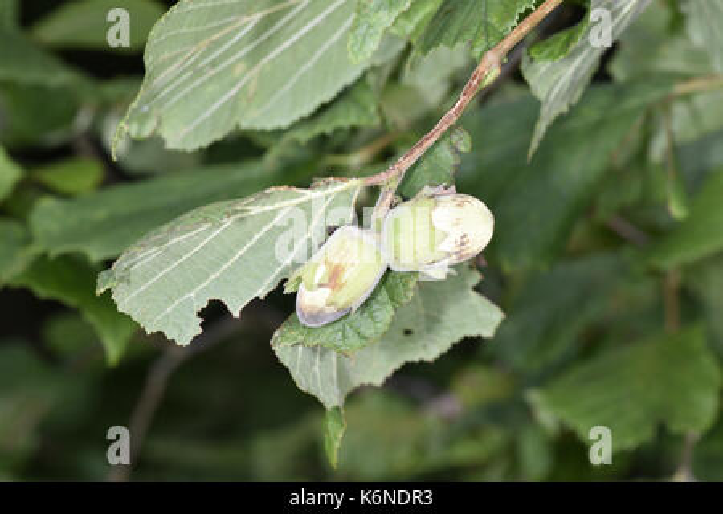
The distance from the camera to the green leaf at (224, 254) comes out to 0.291 m.
The green hazelnut at (436, 232) appears at a camera distance of 0.274 m.
The longest visible dimension of the green leaf at (224, 254) is 0.056 m.
The real width of the green hazelnut at (436, 232) is roughly 0.017 m.
